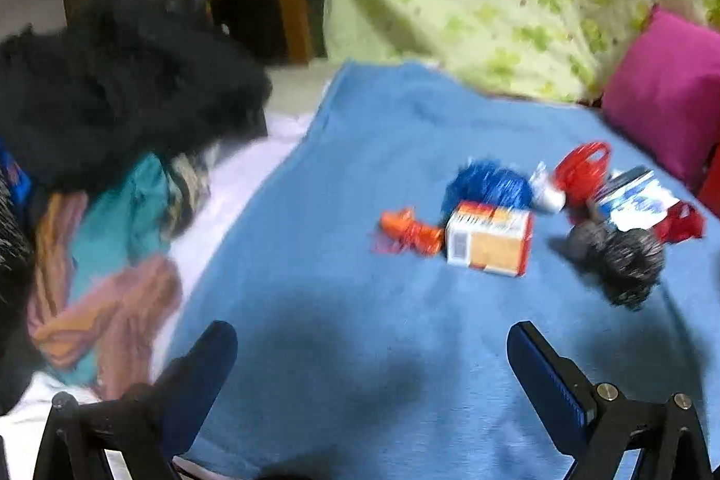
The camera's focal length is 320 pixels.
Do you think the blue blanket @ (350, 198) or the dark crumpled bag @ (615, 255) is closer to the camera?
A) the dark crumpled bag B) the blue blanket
A
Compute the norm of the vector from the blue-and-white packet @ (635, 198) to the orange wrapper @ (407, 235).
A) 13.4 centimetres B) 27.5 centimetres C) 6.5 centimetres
B
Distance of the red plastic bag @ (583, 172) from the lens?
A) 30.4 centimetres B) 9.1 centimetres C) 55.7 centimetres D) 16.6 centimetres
A
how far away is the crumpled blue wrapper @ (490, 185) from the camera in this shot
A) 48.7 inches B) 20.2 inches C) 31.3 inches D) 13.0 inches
D
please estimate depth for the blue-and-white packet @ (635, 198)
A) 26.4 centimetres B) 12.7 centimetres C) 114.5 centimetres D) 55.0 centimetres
A
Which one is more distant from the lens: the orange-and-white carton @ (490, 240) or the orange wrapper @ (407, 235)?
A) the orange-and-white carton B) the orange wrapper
B
